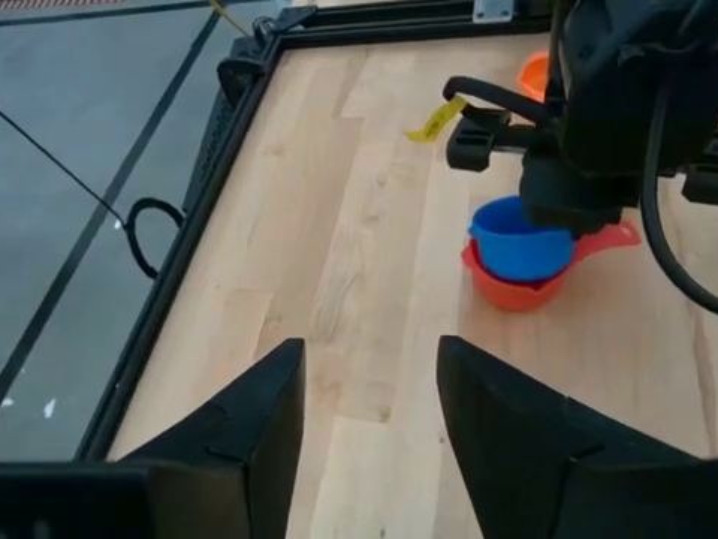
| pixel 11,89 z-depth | 2.672 meters |
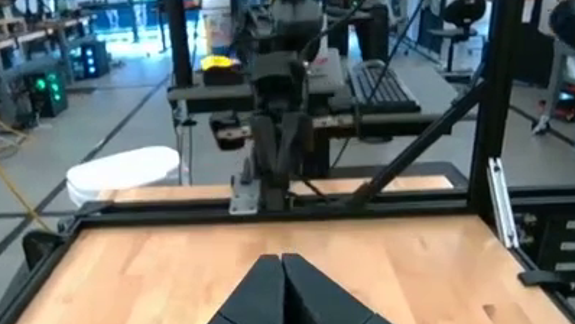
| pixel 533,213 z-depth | 0.854 meters |
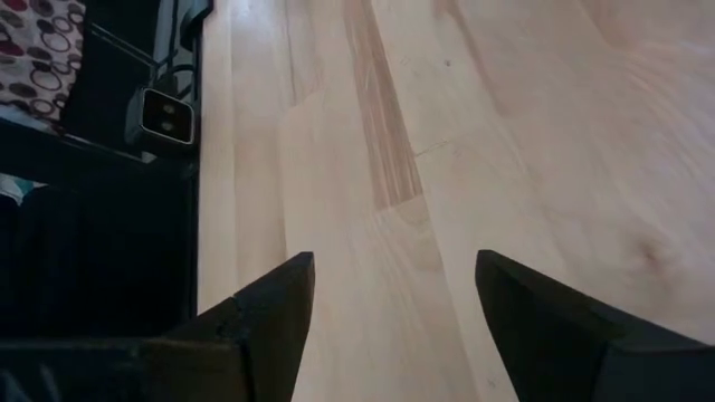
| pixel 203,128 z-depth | 0.319 meters |
